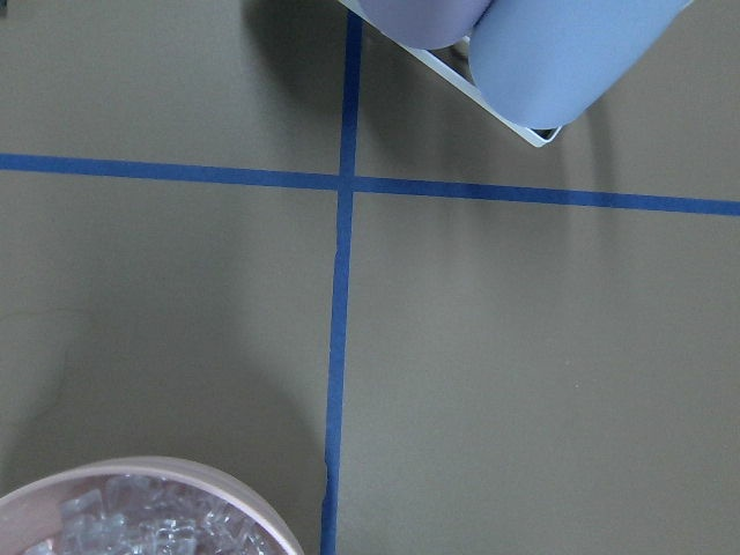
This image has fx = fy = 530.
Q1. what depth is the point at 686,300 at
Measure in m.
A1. 0.374 m.

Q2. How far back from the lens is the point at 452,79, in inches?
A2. 13.9 in.

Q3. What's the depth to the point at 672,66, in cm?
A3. 37.3 cm.

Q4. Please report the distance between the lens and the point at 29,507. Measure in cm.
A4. 28.0 cm.

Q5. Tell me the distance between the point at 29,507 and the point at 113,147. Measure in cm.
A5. 21.2 cm.

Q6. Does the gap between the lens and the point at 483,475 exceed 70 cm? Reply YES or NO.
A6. NO.

